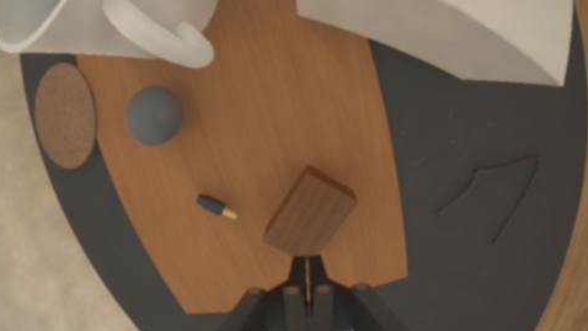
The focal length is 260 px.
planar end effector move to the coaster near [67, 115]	left: 21.0 centimetres and up: 8.0 centimetres
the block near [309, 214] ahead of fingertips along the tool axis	5.0 centimetres
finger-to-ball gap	12.1 centimetres
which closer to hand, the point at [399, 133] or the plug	the plug
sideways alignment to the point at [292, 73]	left: 0.9 centimetres
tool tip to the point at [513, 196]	20.9 centimetres
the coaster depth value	16.8 centimetres
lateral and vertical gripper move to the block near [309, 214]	right: 0.2 centimetres and up: 0.7 centimetres
